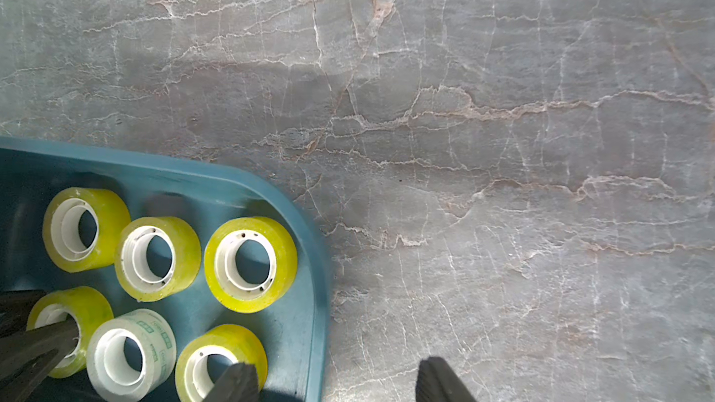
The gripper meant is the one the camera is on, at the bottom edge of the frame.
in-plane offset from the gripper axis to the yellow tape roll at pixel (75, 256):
Left by 16.8 cm, down by 3.6 cm
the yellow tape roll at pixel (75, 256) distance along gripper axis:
11.0 cm
